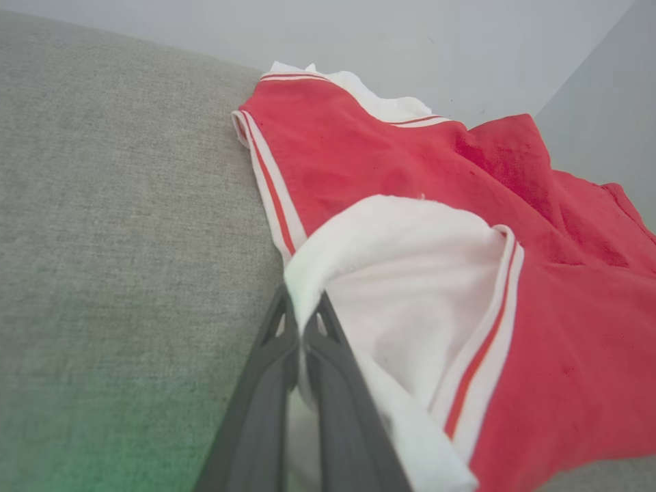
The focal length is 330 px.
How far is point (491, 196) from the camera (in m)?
0.200
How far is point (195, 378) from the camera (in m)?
0.102
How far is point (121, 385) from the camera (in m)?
0.095
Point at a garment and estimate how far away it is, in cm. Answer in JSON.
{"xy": [578, 370], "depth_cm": 13.1}
